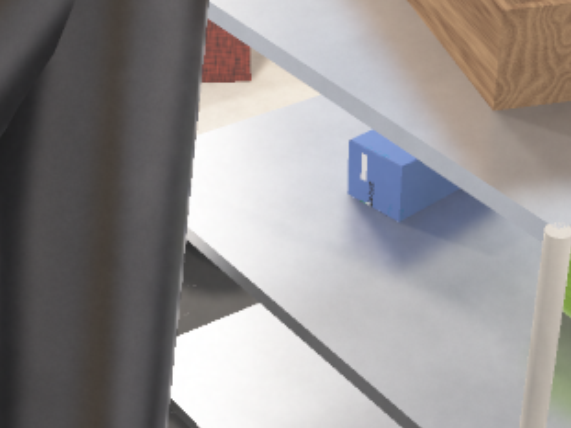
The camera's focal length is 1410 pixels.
From the surface at (533, 153), how far is the surface at (206, 228)?
A. 6 in
B. 11 in
B. 11 in
How far away does the surface at (254, 254) sit from the point where this was shot?
A. 32 in
B. 15 in
C. 7 in
D. 3 in
A. 32 in
For the surface at (234, 388) and the surface at (533, 153), whose distance to the camera is larger?
A. the surface at (533, 153)
B. the surface at (234, 388)
B. the surface at (234, 388)
Which object has the greater depth, the surface at (289, 371) or the surface at (206, 228)?
A. the surface at (206, 228)
B. the surface at (289, 371)
B. the surface at (289, 371)
From the camera's point of view, is the surface at (425, 267) more than 61 in away?
A. Yes
B. No
B. No
The surface at (261, 179) closer than 70 in to the lens?
A. Yes
B. No
A. Yes
